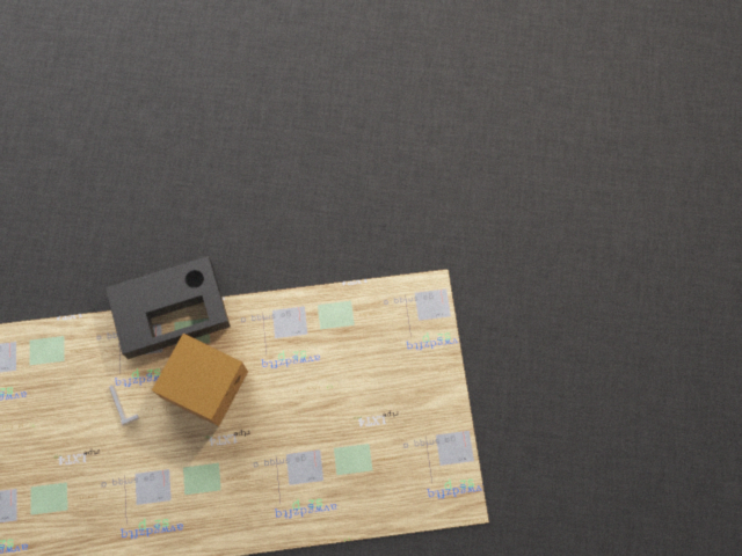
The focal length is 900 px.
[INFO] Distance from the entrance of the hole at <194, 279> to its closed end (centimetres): 2.0 centimeters
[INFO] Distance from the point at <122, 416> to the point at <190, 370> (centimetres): 9.9 centimeters
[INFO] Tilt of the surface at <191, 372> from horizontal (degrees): 0 deg
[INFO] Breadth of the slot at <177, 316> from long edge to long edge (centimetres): 3.0 centimeters
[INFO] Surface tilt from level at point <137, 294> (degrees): 0 deg
